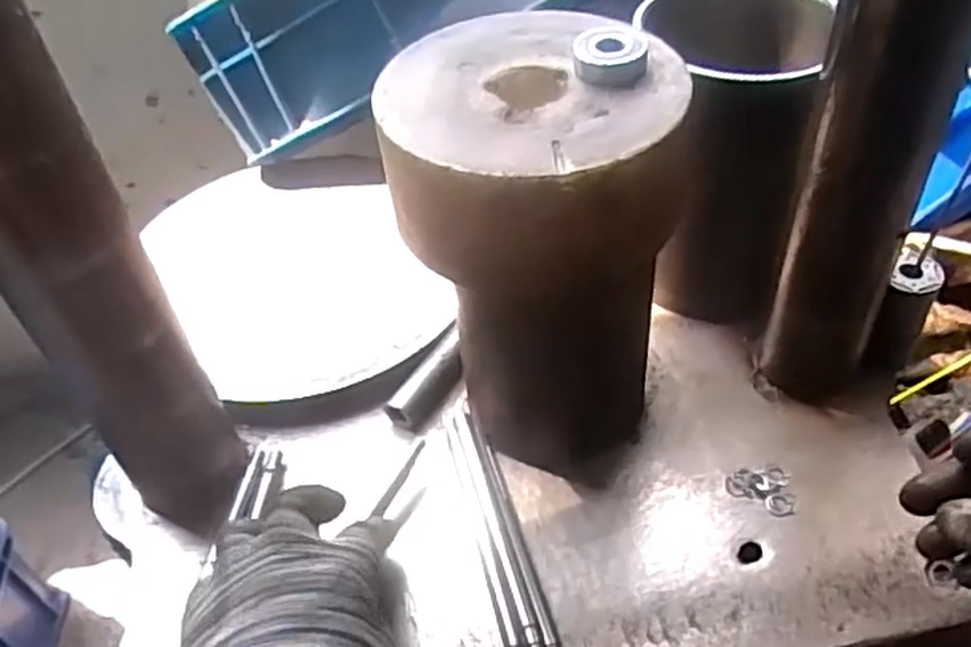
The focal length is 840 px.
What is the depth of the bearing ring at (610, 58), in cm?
39.3
